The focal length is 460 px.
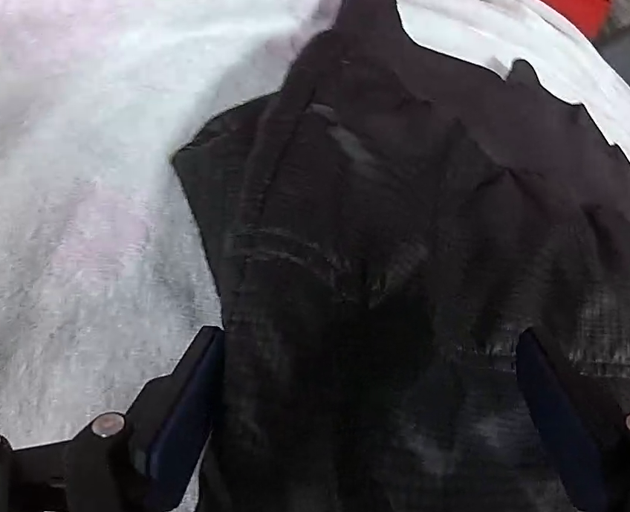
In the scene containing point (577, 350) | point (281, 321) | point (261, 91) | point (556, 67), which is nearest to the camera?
point (281, 321)

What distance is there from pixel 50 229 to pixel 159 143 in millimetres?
55

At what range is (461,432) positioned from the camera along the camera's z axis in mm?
131

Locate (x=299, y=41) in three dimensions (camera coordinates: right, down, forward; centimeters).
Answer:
(-1.1, -11.3, 22.4)

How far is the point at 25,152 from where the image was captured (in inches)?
5.55

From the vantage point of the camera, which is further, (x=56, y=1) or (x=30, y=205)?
(x=56, y=1)

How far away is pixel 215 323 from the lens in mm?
155

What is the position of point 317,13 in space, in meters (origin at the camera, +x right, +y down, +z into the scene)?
(-0.001, -0.141, 0.240)

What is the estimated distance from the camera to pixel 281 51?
21.6cm

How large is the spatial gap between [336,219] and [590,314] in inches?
4.43

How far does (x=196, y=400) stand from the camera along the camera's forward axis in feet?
0.309

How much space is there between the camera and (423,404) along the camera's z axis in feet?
0.424

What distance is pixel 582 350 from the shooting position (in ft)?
0.503

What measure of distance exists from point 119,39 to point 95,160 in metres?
0.062

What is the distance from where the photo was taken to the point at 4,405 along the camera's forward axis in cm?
11.3

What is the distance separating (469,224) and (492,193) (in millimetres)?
23

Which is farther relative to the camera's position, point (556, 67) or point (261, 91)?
point (556, 67)

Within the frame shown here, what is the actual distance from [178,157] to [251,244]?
58mm

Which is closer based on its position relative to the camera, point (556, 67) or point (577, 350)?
point (577, 350)

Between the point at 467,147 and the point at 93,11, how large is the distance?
7.16 inches

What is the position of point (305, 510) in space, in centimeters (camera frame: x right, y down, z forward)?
(-0.4, 6.5, 10.5)

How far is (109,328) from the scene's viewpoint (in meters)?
0.138

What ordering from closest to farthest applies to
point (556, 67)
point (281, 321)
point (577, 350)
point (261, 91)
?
point (281, 321), point (577, 350), point (261, 91), point (556, 67)
